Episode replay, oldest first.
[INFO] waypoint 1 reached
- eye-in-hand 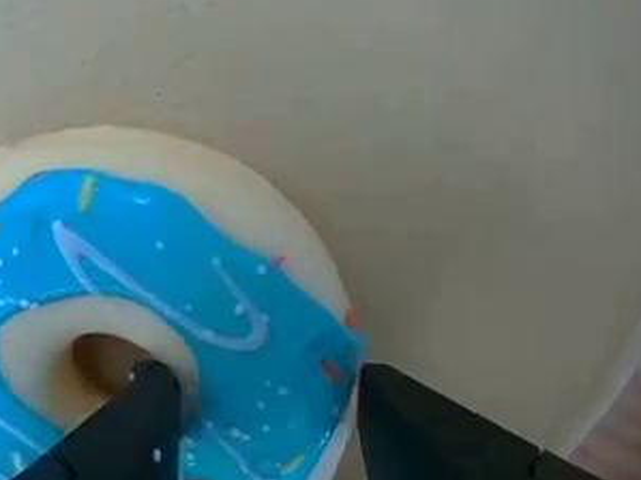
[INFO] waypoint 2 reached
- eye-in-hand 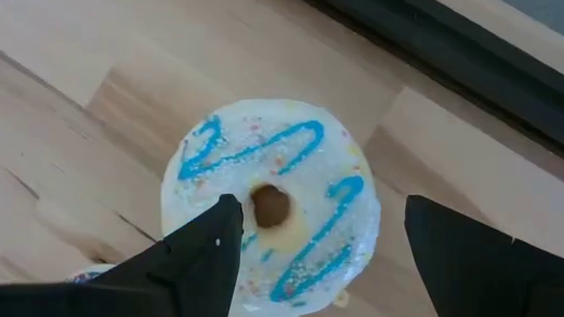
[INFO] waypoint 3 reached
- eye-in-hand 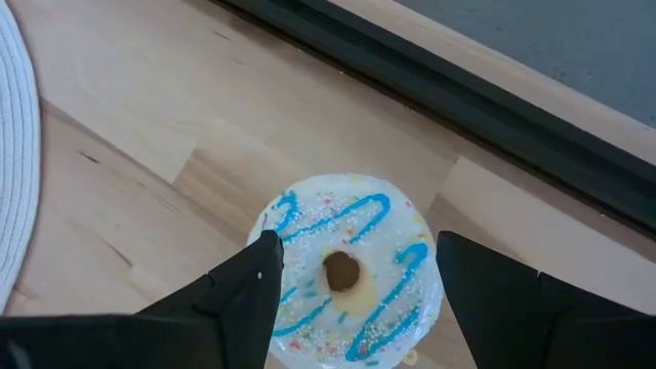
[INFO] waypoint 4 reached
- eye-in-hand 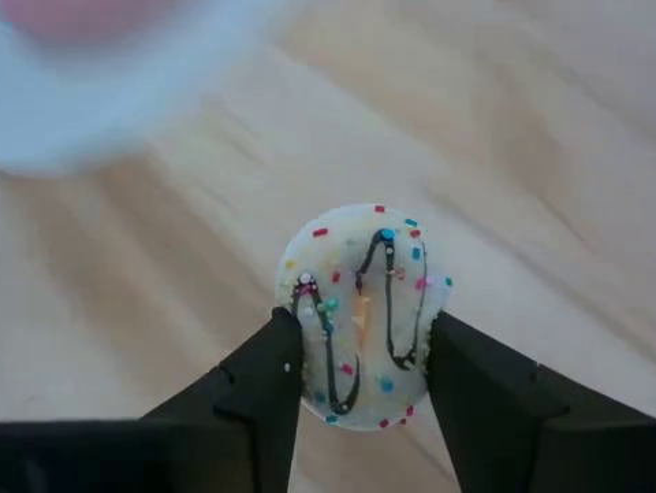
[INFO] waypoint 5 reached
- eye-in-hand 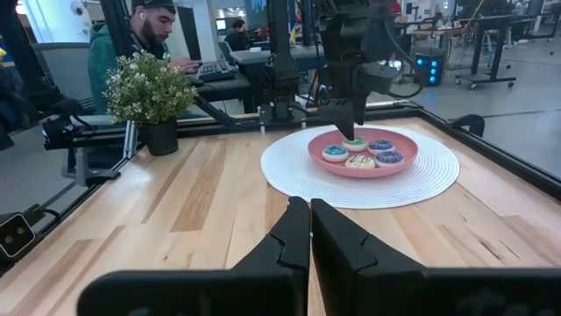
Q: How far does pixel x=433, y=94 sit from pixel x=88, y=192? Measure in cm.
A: 383.2 centimetres
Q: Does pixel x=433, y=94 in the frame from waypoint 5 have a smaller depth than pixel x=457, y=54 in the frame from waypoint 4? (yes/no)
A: No
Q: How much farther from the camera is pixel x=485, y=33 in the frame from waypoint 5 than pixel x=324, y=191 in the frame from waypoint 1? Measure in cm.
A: 354.4 centimetres
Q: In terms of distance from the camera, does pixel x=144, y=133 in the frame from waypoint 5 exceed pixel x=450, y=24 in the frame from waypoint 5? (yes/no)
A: No
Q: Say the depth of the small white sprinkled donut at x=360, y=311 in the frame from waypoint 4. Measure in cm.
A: 9.7 centimetres
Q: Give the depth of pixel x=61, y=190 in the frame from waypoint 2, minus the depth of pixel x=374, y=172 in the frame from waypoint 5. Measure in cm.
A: -28.9 centimetres
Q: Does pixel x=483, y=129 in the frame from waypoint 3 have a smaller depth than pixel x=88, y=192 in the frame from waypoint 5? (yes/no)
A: Yes
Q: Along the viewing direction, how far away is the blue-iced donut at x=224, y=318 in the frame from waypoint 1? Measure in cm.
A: 9.7 centimetres
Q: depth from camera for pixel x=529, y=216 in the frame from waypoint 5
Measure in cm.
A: 36.0 centimetres
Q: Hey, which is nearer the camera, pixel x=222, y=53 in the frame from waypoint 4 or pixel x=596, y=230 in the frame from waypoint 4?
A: Pixel x=596, y=230 in the frame from waypoint 4
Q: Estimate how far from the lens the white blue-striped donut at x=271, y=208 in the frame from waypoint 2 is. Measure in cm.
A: 12.8 centimetres
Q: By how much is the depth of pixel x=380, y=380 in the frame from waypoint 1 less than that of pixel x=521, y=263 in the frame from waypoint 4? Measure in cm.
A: 6.6 centimetres
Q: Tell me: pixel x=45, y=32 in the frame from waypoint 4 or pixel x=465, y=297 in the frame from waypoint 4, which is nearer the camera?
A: Pixel x=465, y=297 in the frame from waypoint 4
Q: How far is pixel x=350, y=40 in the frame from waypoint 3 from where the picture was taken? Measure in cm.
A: 15.3 centimetres
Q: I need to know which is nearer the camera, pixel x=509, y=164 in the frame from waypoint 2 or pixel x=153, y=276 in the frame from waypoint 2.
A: Pixel x=153, y=276 in the frame from waypoint 2
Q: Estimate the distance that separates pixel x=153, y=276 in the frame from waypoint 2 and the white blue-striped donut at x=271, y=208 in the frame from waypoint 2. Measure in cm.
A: 6.9 centimetres
